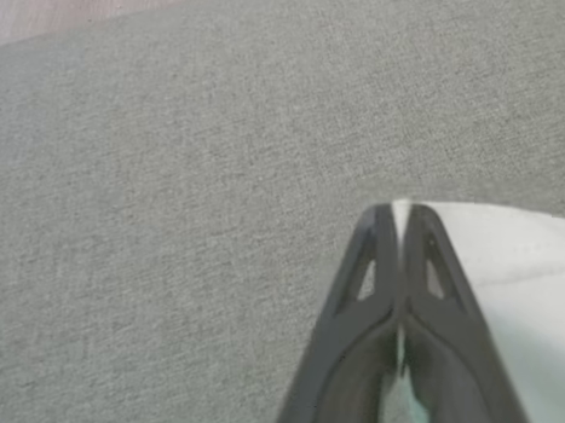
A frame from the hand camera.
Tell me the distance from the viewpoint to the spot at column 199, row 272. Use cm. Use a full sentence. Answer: The estimated depth of the spot at column 199, row 272 from the camera is 20.0 cm.
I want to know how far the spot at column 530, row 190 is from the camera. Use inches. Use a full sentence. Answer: Looking through the camera, the spot at column 530, row 190 is about 7.1 in away.
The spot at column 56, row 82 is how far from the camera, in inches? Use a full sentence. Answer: From the viewpoint of this photo, the spot at column 56, row 82 is 11.7 in away.
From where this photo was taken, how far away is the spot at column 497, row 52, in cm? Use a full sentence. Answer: From the viewpoint of this photo, the spot at column 497, row 52 is 22.5 cm away.
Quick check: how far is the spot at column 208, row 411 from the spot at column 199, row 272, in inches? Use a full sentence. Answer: The distance of the spot at column 208, row 411 from the spot at column 199, row 272 is about 1.8 in.
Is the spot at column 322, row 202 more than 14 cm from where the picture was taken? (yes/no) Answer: Yes.
